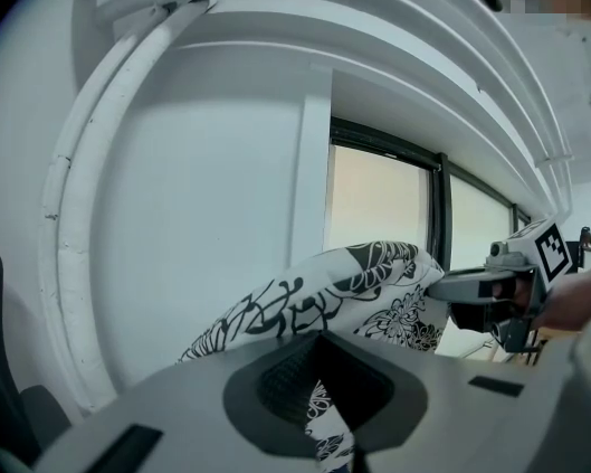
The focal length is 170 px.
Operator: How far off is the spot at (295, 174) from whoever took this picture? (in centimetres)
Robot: 50.4 centimetres
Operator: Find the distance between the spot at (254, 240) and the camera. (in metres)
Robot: 0.486 metres
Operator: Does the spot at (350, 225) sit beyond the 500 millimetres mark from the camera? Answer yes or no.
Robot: Yes
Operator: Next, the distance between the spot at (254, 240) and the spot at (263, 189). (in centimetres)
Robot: 15.4 centimetres
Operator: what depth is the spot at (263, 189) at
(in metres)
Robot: 0.496 metres
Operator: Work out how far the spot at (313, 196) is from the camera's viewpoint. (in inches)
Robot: 19.6 inches
